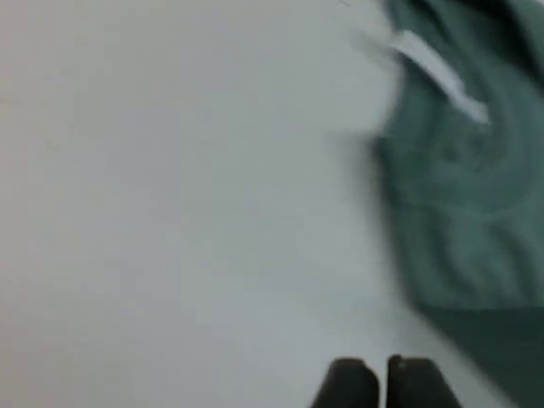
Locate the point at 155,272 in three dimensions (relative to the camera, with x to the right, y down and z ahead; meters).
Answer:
(-0.037, 0.022, 0.286)

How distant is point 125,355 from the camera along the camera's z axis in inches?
10.28

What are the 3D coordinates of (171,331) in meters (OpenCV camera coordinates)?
(-0.031, 0.040, 0.276)

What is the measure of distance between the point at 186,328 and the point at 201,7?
172 millimetres

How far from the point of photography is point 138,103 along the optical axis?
0.332 meters

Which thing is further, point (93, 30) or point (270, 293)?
point (93, 30)

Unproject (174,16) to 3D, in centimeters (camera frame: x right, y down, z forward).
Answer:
(-4.1, -8.0, 37.9)

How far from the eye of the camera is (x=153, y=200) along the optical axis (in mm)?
306

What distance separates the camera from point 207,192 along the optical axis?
1.058 ft

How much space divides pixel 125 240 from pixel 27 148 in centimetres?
4.3

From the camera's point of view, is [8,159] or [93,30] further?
[93,30]

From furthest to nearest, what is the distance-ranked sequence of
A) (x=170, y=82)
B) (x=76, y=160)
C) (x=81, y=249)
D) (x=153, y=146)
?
(x=170, y=82), (x=153, y=146), (x=76, y=160), (x=81, y=249)

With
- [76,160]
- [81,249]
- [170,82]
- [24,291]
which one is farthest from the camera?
[170,82]

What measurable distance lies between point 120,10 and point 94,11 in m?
0.012

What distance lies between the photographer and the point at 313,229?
342 millimetres

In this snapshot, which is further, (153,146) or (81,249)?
(153,146)

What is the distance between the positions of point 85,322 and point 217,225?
6.9 centimetres

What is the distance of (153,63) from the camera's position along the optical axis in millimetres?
352

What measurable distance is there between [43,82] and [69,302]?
0.091 metres

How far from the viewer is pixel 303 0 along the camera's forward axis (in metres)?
0.447

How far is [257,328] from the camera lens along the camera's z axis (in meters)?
0.296

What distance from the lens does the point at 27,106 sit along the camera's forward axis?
30.2cm

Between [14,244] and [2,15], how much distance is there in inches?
3.99
